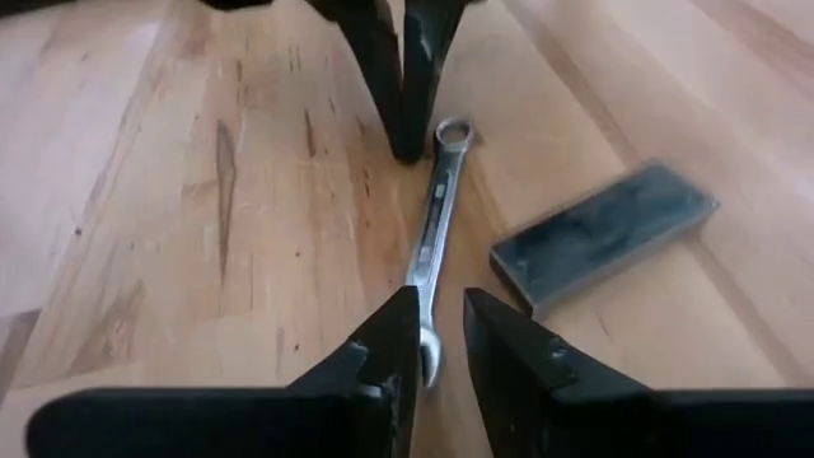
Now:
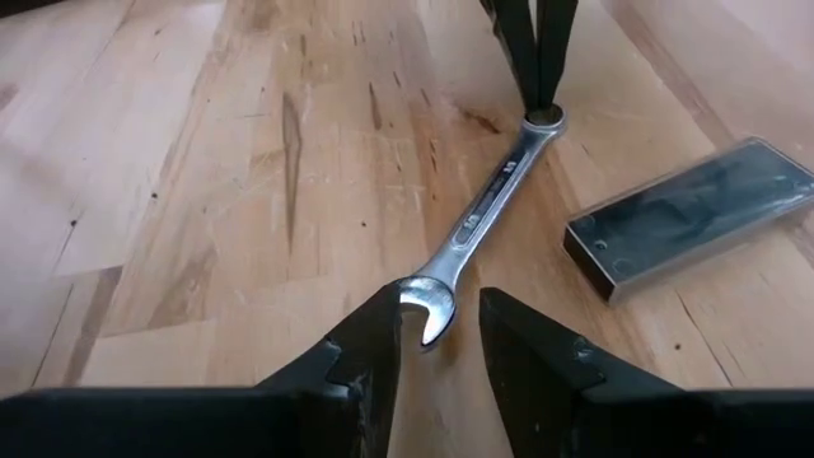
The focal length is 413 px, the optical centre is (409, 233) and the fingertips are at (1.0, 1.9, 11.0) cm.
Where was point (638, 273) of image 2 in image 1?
[556, 292]
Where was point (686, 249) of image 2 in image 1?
[598, 267]
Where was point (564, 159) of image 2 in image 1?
[490, 182]
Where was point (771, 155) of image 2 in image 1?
[671, 175]
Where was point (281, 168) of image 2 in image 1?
[214, 199]
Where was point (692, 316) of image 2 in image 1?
[606, 329]
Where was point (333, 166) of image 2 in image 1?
[268, 195]
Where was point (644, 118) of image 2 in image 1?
[564, 141]
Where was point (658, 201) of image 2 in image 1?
[573, 222]
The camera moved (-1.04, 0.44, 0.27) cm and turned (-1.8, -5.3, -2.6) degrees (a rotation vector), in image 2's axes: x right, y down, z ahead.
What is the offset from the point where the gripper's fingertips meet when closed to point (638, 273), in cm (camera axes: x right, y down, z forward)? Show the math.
In image 1: (556, 292)
Lens distortion: small
Without the rotation = (556, 292) rotated by (1.8, 5.3, 2.6) degrees = (597, 289)
Disparity in x = 597 - 638 = -41 px
Pixels from centre = 597 - 409 = 188 px
Depth = (focal length * move right - pixels from centre * move ahead) / disparity = (413 * (-1.04) - 188 * 0.27) / (-41) = (-429.52 - 50.76) / (-41) = -480.28 / (-41) = 11.7 cm
Right of the camera = (x - centre x) * depth / focal length = (638 - 409) * 11.7 / 413 = 6.5 cm
Down from the camera = (y - centre y) * depth / focal length = (273 - 233) * 11.7 / 413 = 1.1 cm
Offset = (right, down, depth) - fingertips = (6.5, 1.1, 11.7) - (1.0, 1.9, 11.0) = (5.5, -0.8, 0.7) cm
Would closing now pinch that exact spot? no
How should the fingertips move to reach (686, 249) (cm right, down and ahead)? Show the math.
In image 1: (598, 267)
Lens distortion: small
Without the rotation = (598, 267) rotated by (1.8, 5.3, 2.6) degrees = (644, 265)
Disparity in x = 644 - 686 = -42 px
Pixels from centre = 644 - 409 = 235 px
Depth = (focal length * move right - pixels from centre * move ahead) / disparity = (413 * (-1.04) - 235 * 0.27) / (-42) = (-429.52 - 63.45) / (-42) = -492.97 / (-42) = 11.7 cm
Right of the camera = (x - centre x) * depth / focal length = (686 - 409) * 11.7 / 413 = 7.8 cm
Down from the camera = (y - centre y) * depth / focal length = (249 - 233) * 11.7 / 413 = 0.5 cm
Offset = (right, down, depth) - fingertips = (7.8, 0.5, 11.7) - (1.0, 1.9, 11.0) = (6.8, -1.4, 0.7) cm
Would closing now pinch that exact spot? no
